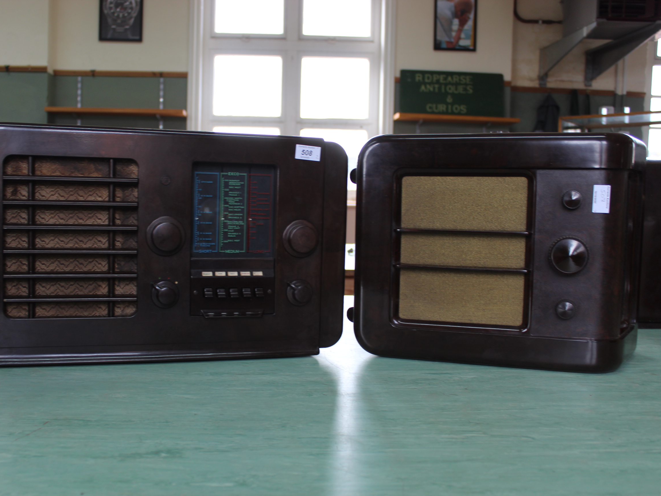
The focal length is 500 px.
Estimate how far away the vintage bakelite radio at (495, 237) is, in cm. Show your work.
Edge pixels: (356, 252), (639, 252)
True span: about 33.7 cm
Apparent span = 639 - 356 = 283 px
Distance from the camera = focal length * true span / apparent span = 500 * 33.7 / 283 = 59.5 cm
